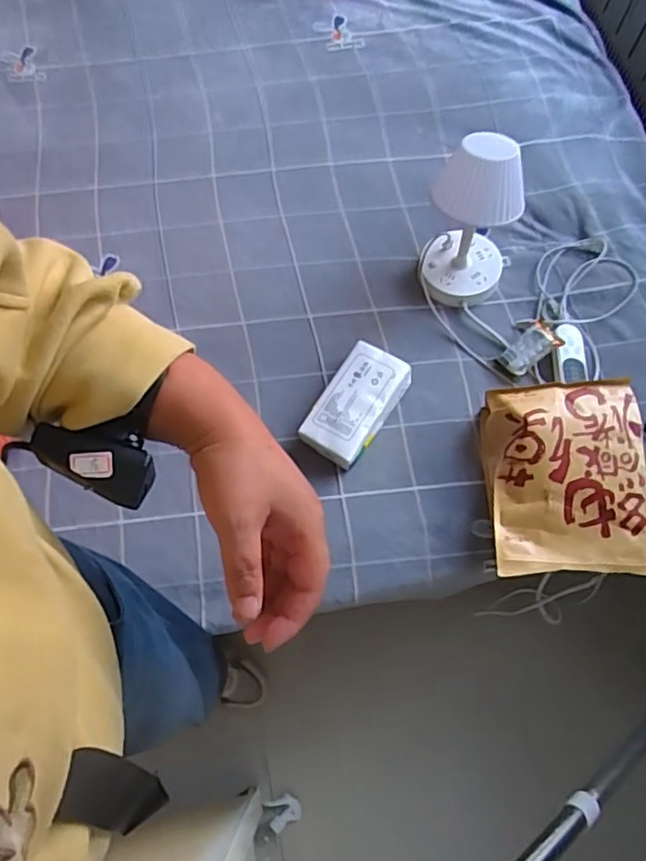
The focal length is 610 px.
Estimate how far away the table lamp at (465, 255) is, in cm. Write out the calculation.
Edge pixels: (488, 132), (461, 306)
Physical size ≈ 27.0 cm
Size in pixels = sqrt((488 - 461)^2 + (306 - 132)^2) = 176 px
Distance = focal length * physical size / size in pixels = 610 * 27.0 / 176 = 93.6 cm
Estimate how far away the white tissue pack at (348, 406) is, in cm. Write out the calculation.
Edge pixels: (391, 354), (321, 455)
Physical size ≈ 18.3 cm
Size in pixels = sqrt((391 - 321)^2 + (455 - 354)^2) = 123 px
Distance = focal length * physical size / size in pixels = 610 * 18.3 / 123 = 90.8 cm
